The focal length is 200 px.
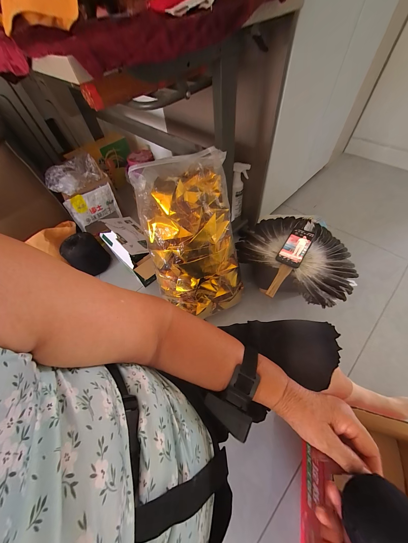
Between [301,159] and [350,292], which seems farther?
[301,159]

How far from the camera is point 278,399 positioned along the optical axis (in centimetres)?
26.2

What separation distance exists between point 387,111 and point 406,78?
134mm

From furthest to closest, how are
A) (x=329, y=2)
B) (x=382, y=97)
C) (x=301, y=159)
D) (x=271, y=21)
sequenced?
(x=382, y=97) → (x=301, y=159) → (x=329, y=2) → (x=271, y=21)

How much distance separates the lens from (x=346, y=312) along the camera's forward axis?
0.748 metres

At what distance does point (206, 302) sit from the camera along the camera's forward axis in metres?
0.676

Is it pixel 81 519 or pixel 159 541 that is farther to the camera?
pixel 159 541

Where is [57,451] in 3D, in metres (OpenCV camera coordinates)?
(-0.112, 0.138, 0.153)

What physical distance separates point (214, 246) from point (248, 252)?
168mm

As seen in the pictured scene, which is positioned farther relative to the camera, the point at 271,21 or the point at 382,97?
the point at 382,97

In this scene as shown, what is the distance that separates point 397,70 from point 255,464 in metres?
1.886

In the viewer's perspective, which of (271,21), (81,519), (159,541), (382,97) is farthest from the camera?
(382,97)

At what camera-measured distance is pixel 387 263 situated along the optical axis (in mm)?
841

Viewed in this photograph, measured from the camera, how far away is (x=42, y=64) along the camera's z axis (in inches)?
11.32

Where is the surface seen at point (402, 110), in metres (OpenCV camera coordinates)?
(1.112, -0.902, 1.113)

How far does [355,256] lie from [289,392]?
828 millimetres

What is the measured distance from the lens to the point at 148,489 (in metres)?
0.198

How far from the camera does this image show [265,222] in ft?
2.510

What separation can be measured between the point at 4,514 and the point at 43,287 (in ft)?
0.458

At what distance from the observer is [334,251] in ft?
2.128

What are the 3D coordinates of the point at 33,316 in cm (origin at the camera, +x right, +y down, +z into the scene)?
(-13.7, 3.6, 16.0)

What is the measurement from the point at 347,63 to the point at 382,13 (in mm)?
196

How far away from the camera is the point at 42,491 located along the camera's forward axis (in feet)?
0.453
